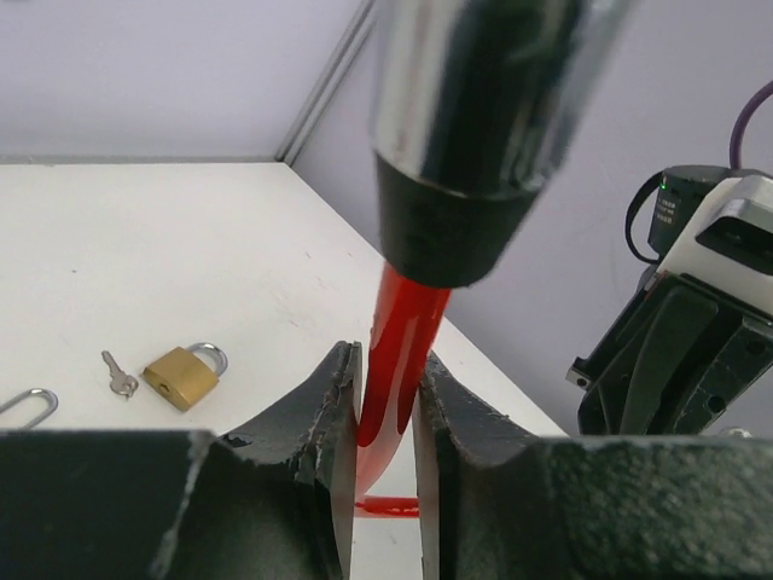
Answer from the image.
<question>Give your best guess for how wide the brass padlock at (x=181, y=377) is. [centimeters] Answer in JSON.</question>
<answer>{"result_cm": 4.7}</answer>
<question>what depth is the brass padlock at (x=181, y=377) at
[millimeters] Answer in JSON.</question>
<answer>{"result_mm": 387}</answer>
